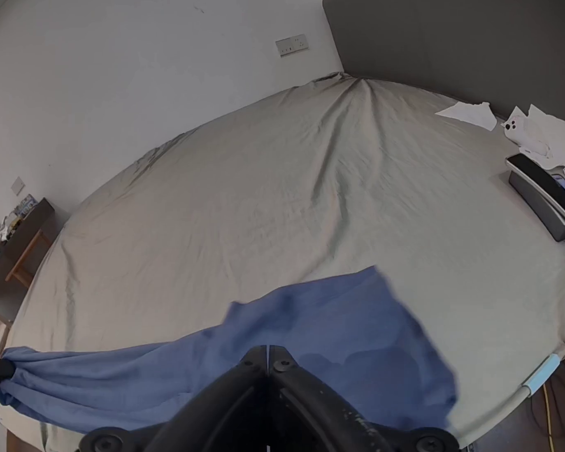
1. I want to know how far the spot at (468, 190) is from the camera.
roughly 11.3 inches
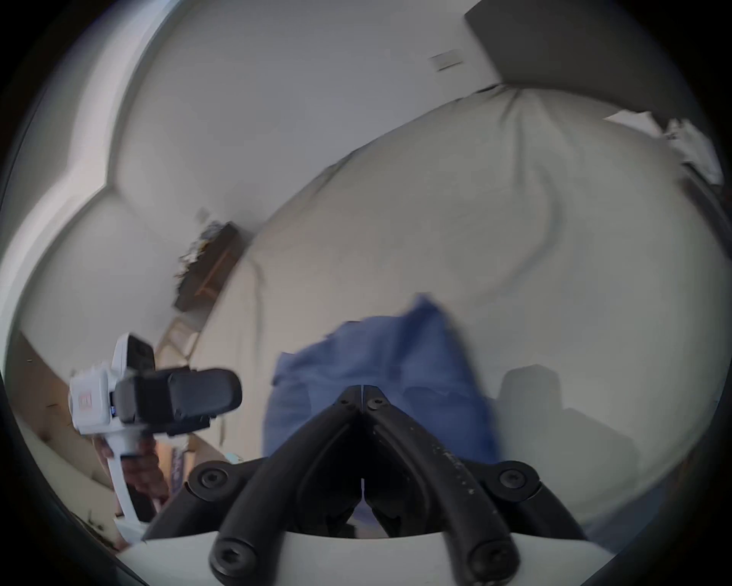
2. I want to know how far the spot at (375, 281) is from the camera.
roughly 12.7 inches
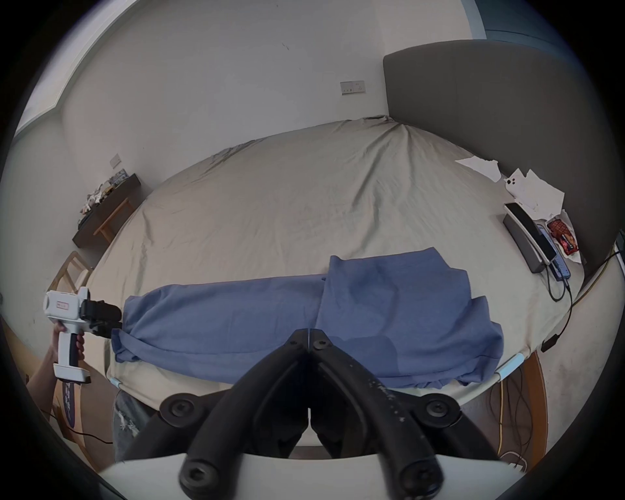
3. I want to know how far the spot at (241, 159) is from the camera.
roughly 32.9 inches
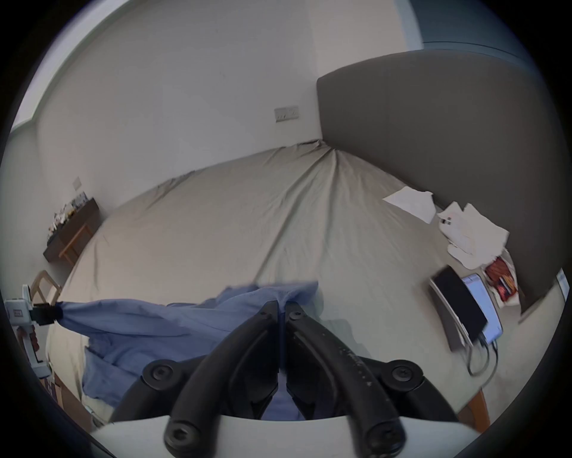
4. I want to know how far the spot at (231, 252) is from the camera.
roughly 16.0 inches
